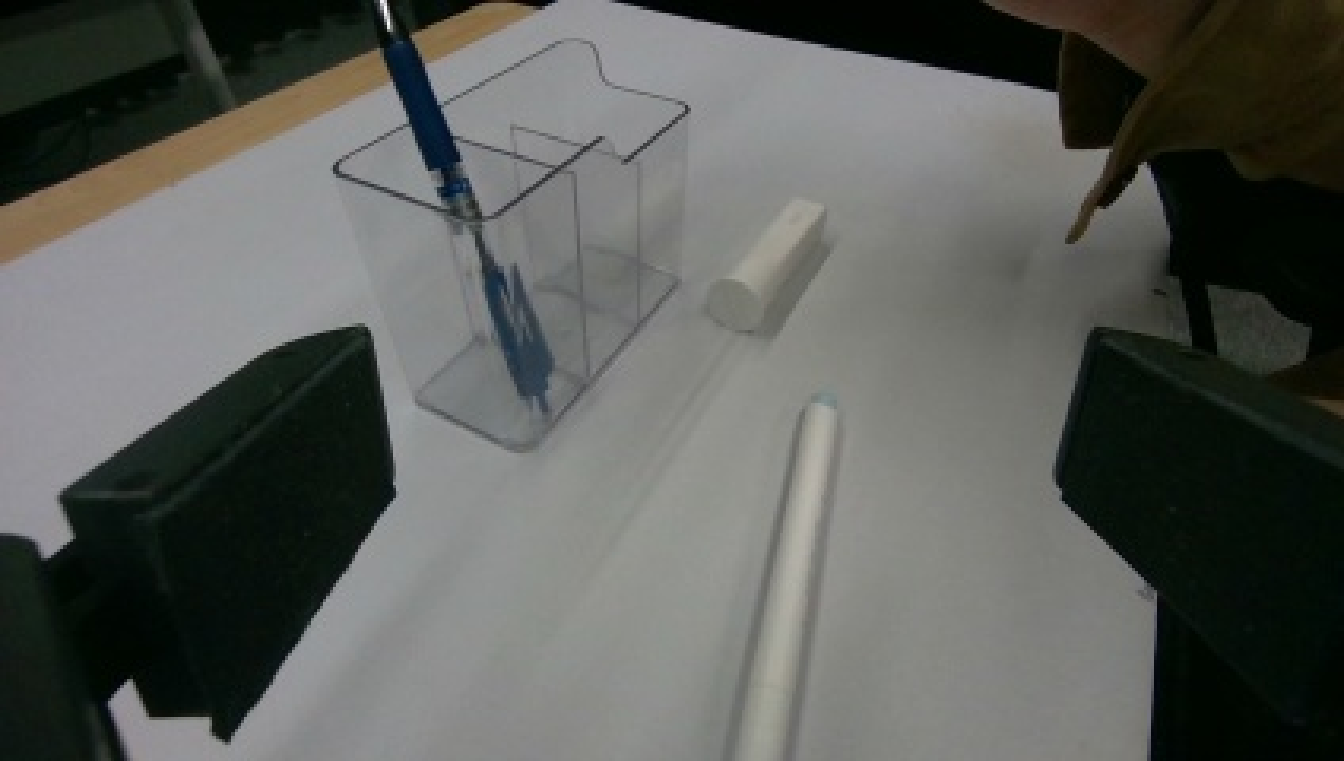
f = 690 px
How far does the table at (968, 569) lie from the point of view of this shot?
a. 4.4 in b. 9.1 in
b. 9.1 in

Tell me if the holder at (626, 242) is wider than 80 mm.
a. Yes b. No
a. Yes

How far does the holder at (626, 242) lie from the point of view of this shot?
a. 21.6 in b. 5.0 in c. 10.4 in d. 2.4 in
c. 10.4 in

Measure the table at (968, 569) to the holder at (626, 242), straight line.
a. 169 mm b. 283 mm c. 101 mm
a. 169 mm

